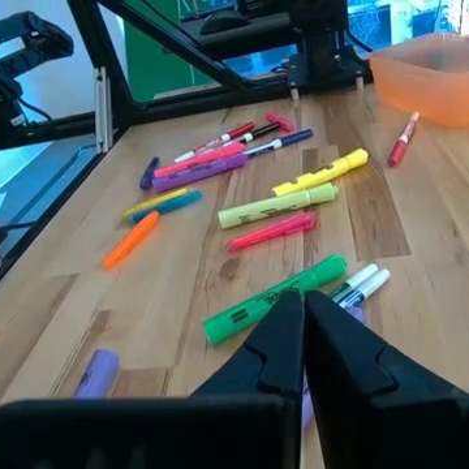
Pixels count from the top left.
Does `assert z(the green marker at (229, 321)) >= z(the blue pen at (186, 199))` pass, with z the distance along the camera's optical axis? no
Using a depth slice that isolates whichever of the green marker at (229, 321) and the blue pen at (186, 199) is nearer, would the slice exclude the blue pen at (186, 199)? yes
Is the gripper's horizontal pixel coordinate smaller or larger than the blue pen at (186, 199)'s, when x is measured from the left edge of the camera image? larger
